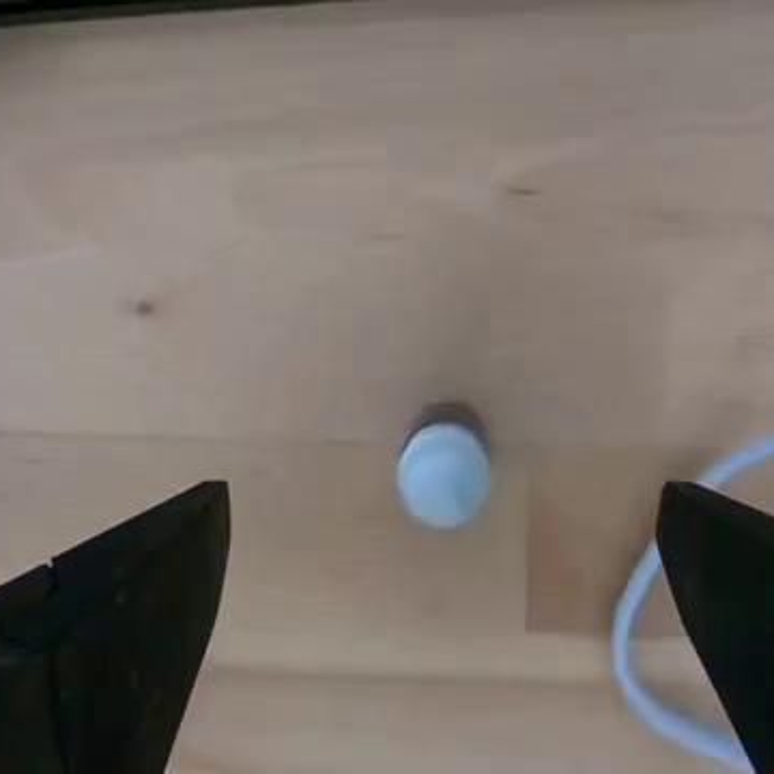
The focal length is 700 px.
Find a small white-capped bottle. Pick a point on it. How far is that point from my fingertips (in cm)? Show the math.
Where the fingertips would meet: pixel (423, 518), depth ~ 11.0 cm
Small white-capped bottle: pixel (439, 471), depth ~ 13.2 cm
Forward = object depth - fingertip depth = 13.2 - 11.0 = 2.2 cm
Right of the fingertips ~ 0.5 cm
Down from the fingertips ~ -0.5 cm
Distance = sqrt(forward**2 + right**2 + down**2) = sqrt(2.2**2 + 0.5**2 + (-0.5)**2) = 2.3 cm
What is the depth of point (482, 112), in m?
0.153
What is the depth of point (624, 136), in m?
0.150
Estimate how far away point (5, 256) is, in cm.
17.3
